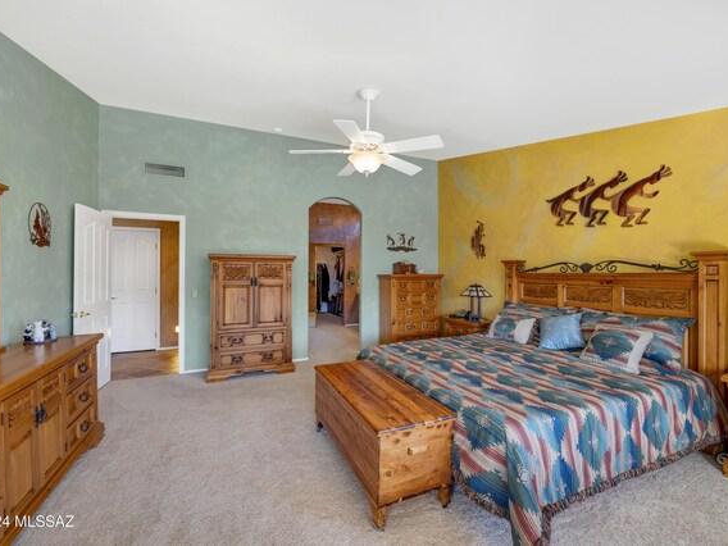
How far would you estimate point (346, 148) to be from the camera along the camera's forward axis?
549 centimetres

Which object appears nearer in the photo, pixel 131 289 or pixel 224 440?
pixel 224 440

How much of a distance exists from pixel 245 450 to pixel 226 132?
13.4 ft

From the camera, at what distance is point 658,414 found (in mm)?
2450

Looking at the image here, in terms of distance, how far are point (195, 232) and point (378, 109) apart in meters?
2.91

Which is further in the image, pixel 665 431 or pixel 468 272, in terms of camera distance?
pixel 468 272

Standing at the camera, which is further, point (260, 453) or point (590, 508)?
point (260, 453)

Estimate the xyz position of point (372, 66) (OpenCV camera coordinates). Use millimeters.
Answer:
(77, -1814, 3193)

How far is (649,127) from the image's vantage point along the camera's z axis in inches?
143

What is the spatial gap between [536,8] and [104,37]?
329 cm

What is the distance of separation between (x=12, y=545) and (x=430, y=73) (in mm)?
4255

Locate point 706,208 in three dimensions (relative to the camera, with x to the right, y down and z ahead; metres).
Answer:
(3.13, -0.59, 3.23)

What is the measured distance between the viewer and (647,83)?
309cm

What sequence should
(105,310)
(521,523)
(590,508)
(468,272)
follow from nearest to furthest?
(521,523), (590,508), (105,310), (468,272)

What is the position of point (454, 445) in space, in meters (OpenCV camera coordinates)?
(0.55, 1.05, 2.20)

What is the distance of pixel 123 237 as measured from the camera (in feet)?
20.1

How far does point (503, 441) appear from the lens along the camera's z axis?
1.93m

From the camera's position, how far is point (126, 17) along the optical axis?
8.85ft

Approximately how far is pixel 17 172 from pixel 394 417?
3.62 metres

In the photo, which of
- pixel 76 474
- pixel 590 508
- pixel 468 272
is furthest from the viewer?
pixel 468 272

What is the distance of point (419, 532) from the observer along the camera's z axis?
2.02 m

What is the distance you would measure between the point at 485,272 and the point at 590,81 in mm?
2821

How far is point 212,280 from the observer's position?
4.63 m
